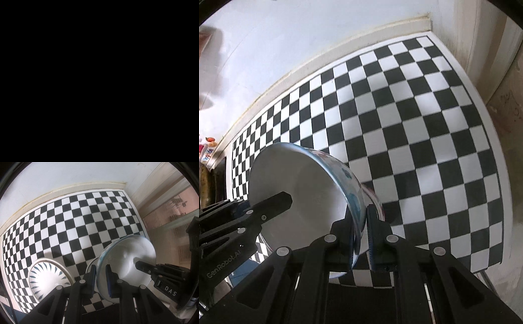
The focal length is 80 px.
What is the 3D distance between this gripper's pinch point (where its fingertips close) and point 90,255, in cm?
16.3

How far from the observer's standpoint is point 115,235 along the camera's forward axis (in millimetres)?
319

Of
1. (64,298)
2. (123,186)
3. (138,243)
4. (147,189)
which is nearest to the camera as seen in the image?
(64,298)

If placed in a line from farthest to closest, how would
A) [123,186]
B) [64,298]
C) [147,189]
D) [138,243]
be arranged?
[123,186], [147,189], [138,243], [64,298]

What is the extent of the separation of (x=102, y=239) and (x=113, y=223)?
0.089 m

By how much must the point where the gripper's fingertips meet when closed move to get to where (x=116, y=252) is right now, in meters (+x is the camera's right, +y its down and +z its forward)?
(0.037, -0.020, 0.029)

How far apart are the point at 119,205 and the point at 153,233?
29.0cm

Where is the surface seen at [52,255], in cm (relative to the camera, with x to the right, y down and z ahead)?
(-18.9, 3.7, 26.1)

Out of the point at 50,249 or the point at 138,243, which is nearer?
the point at 138,243

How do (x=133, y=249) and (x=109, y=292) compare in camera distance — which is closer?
(x=109, y=292)

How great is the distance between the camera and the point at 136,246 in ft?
0.473

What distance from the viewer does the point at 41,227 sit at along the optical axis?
0.871 ft

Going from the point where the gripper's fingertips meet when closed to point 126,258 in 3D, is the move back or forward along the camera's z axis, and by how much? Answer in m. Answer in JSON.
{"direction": "forward", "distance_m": 0.033}

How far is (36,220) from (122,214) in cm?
43.1

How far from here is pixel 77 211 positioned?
30.5 centimetres

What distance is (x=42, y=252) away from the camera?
0.252 m

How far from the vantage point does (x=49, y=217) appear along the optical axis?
0.278m

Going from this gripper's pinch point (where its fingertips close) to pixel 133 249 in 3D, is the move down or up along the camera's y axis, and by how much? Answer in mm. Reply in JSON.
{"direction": "up", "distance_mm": 28}

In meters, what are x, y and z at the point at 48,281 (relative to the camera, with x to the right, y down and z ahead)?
(-0.209, 0.148, 0.237)

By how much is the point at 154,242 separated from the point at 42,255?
640mm

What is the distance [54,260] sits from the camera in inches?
9.07

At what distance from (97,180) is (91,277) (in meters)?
0.433

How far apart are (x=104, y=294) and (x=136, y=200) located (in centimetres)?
47.6

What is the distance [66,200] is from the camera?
0.303 m

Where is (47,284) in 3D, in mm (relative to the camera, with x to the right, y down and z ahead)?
(-217, 160, 234)

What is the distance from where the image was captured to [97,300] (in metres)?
0.264

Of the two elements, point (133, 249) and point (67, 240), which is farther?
point (67, 240)
